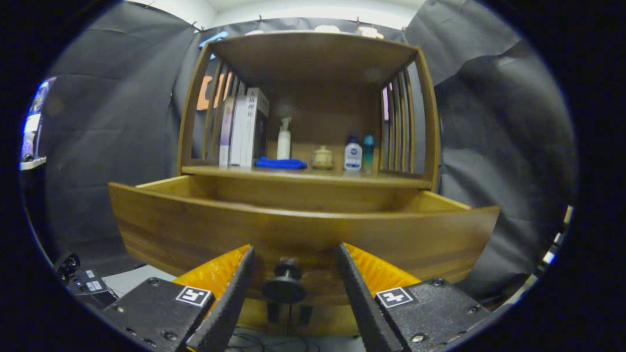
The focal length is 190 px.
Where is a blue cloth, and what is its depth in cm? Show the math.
Pixel: (287, 163)
Edges: (257, 161), (306, 164)
Span in the image = sqrt((306 - 257)^2 + (164 - 161)^2) = 49 px
True span ≈ 14.6 cm
Depth = focal length * true span / span in the image = 190 * 14.6 / 49 = 56.6 cm
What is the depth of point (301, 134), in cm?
68.3
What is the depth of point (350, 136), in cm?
65.2
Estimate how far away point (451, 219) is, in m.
0.150
